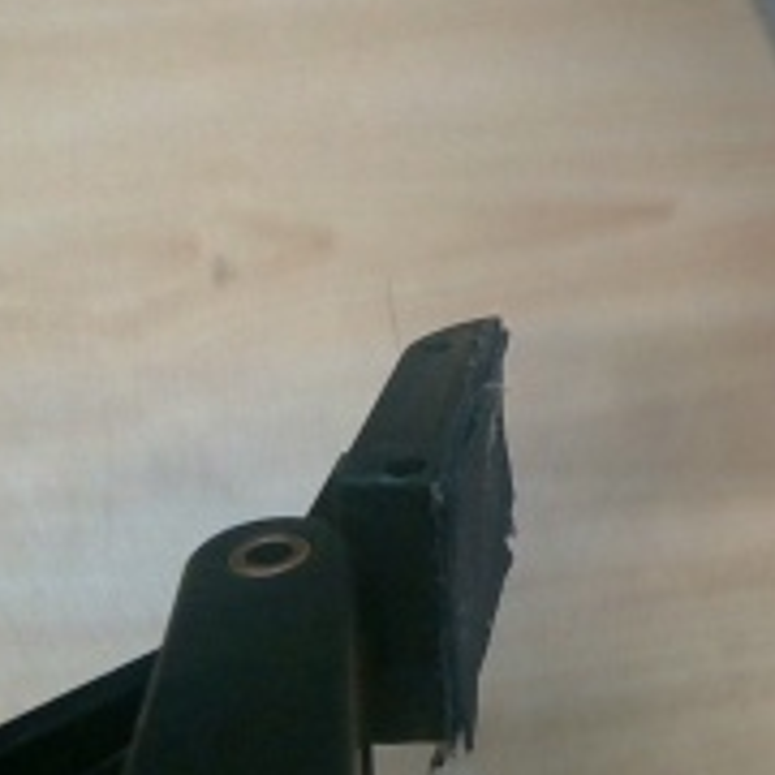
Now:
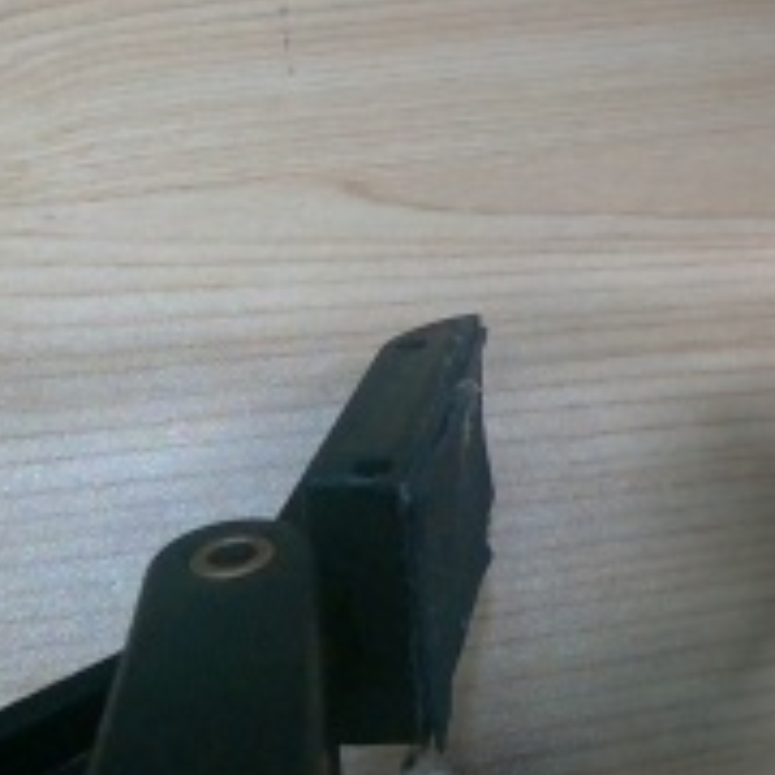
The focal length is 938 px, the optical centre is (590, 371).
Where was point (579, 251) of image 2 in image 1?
[625, 504]
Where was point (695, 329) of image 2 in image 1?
[715, 569]
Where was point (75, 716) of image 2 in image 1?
on the gripper
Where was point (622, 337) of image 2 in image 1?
[660, 578]
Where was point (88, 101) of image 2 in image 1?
[243, 380]
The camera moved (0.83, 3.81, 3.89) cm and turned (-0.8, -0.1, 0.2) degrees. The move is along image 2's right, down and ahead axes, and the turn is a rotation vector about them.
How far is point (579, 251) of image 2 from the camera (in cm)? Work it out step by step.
Same point in image 1: (625, 504)
Lens distortion: small
Corrected for the turn = (625, 504) rotated by (0.8, 0.1, -0.2) degrees = (627, 491)
Parallax in y = 491 − 251 = 240 px
Pixels from centre = 491 − 371 = 120 px
Depth = (focal length × move down − pixels from centre × move ahead) ÷ parallax = (938 × 3.81 − 120 × 3.89) ÷ 240 = (3573.78 − 466.8) ÷ 240 = 3106.98 ÷ 240 = 12.9 cm
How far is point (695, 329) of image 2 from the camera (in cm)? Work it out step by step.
Same point in image 1: (715, 569)
Lens distortion: small
Corrected for the turn = (715, 569) rotated by (0.8, 0.1, -0.2) degrees = (717, 555)
Parallax in y = 555 − 329 = 226 px
Pixels from centre = 555 − 371 = 184 px
Depth = (focal length × move down − pixels from centre × move ahead) ÷ parallax = (938 × 3.81 − 184 × 3.89) ÷ 226 = (3573.78 − 715.76) ÷ 226 = 2858.02 ÷ 226 = 12.6 cm
